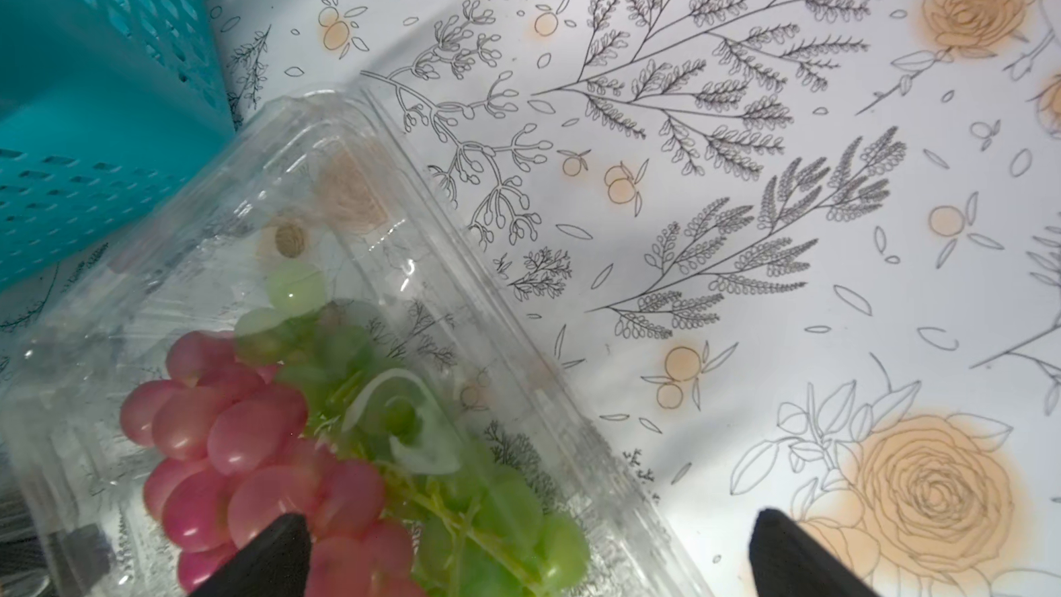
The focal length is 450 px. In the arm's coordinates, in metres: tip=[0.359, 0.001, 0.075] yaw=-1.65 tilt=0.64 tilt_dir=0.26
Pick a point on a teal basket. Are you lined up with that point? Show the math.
Teal basket: pixel (50, 95)
Where the gripper would land if lowered vertically: (571, 463)
Offset right in the image: about -0.133 m
Offset up in the image: about 0.101 m
Image right, in the arm's axes = (cos(yaw), sin(yaw)) = (cos(-1.65), sin(-1.65)) = (-0.079, -0.997)
Image up, in the arm's axes = (-sin(yaw), cos(yaw)) = (0.997, -0.079)
Move = offset right * image right + offset up * image up = -0.133 * (-0.079, -0.997) + 0.101 * (0.997, -0.079) = (0.111, 0.125) m
Target = tip + move = (0.359, 0.001) + (0.111, 0.125) = (0.470, 0.126) m
Distance to move = sqrt(0.111^2 + 0.125^2) = 0.167 m
Lined up (within 0.02 m)? 0.167 >= 0.02, so no
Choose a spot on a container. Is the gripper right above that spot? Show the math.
Container: pixel (314, 204)
Where the gripper would land if lowered vertically: (571, 463)
Offset right in the image: about -0.108 m
Offset up in the image: about 0.092 m
Image right, in the arm's axes = (cos(yaw), sin(yaw)) = (cos(-1.65), sin(-1.65)) = (-0.079, -0.997)
Image up, in the arm's axes = (-sin(yaw), cos(yaw)) = (0.997, -0.079)
Move = offset right * image right + offset up * image up = -0.108 * (-0.079, -0.997) + 0.092 * (0.997, -0.079) = (0.100, 0.100) m
Target = tip + move = (0.359, 0.001) + (0.100, 0.100) = (0.459, 0.101) m
Distance to move = sqrt(0.100^2 + 0.100^2) = 0.141 m
Lined up (within 0.02 m)? 0.141 >= 0.02, so no
